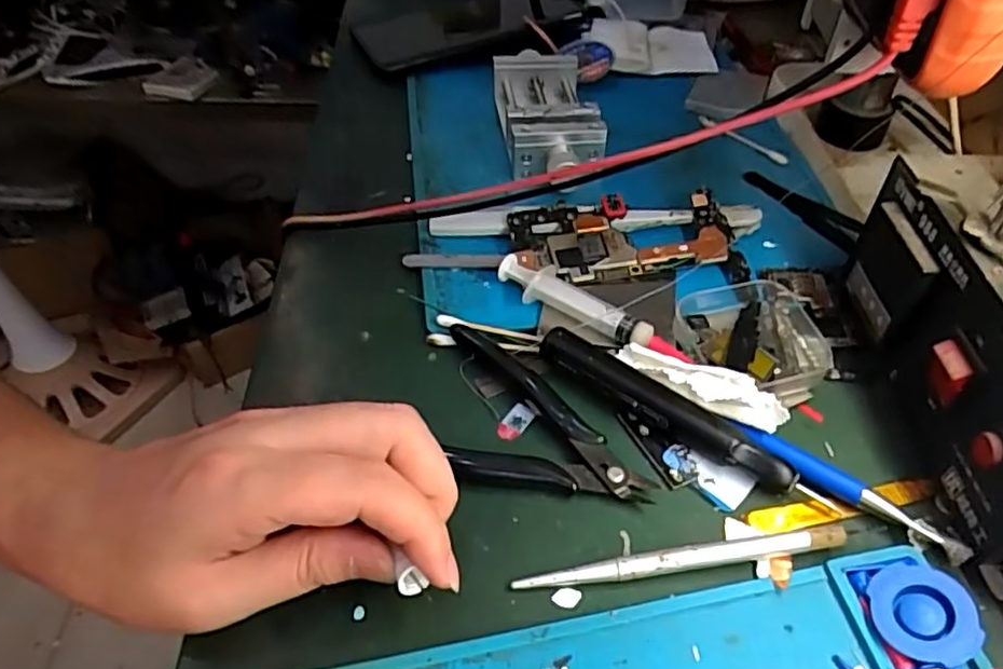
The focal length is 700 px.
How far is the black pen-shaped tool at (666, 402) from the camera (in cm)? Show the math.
Edge pixels: (543, 338), (793, 486)
Actual size across the view ≈ 12.7 cm
Size in pixels = √((793 - 543)² + (486 - 338)²) = 291 px
Distance from the camera = focal length · actual size / size in pixels = 700 · 12.7 / 291 = 30.5 cm
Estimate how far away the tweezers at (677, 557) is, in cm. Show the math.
Edge pixels: (509, 587), (846, 534)
Actual size across the view ≈ 12.8 cm
Size in pixels = √((846 - 509)² + (587 - 534)²) = 341 px
Distance from the camera = focal length · actual size / size in pixels = 700 · 12.8 / 341 = 26.3 cm
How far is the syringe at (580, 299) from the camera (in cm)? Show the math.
Edge pixels: (498, 267), (650, 339)
Actual size across the view ≈ 8.2 cm
Size in pixels = √((650 - 498)² + (339 - 267)²) = 168 px
Distance from the camera = focal length · actual size / size in pixels = 700 · 8.2 / 168 = 34.2 cm
